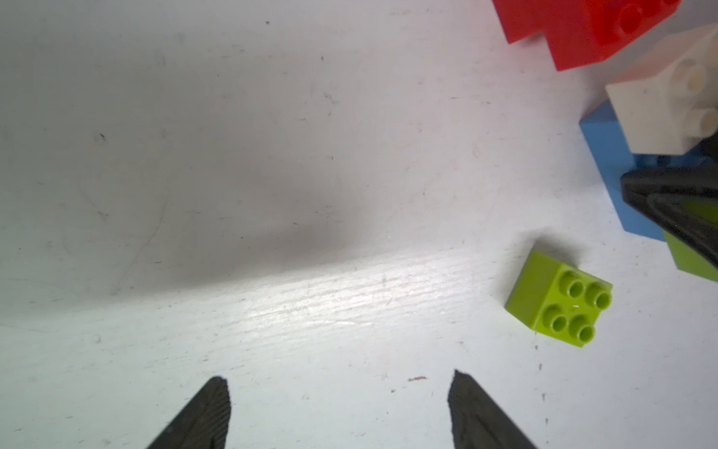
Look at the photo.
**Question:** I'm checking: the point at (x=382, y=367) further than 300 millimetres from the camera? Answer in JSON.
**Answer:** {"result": false}

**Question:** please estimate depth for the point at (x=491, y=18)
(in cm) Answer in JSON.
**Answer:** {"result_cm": 13.4}

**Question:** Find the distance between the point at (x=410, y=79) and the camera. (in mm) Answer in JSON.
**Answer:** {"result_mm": 132}

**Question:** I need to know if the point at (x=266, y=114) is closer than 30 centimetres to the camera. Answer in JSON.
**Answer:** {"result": true}

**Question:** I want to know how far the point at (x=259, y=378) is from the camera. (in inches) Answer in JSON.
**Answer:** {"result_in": 5.9}

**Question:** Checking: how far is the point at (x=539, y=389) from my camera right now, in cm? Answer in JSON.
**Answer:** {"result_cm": 18.7}

